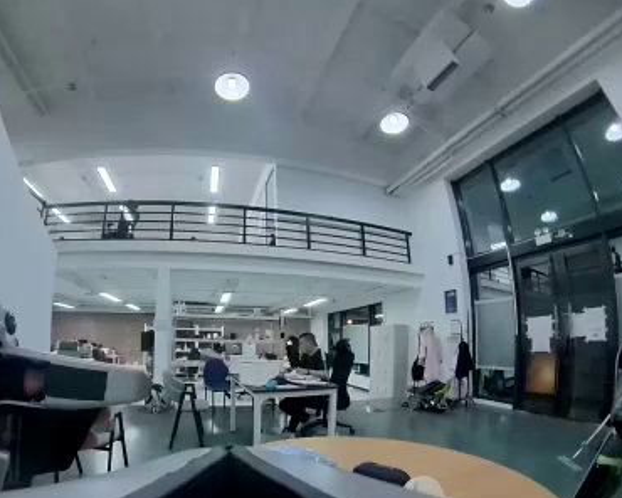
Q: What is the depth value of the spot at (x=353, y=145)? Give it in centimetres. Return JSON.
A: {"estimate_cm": 511.0}
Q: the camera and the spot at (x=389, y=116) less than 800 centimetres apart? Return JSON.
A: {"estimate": true}
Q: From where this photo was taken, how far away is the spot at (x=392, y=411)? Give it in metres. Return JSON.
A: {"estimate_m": 3.446}
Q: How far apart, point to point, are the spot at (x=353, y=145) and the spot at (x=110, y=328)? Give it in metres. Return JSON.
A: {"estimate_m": 6.096}
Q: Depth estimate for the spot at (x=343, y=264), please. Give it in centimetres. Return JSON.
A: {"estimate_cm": 463.6}
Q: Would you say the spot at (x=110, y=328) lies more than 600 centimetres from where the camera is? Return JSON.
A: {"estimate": false}
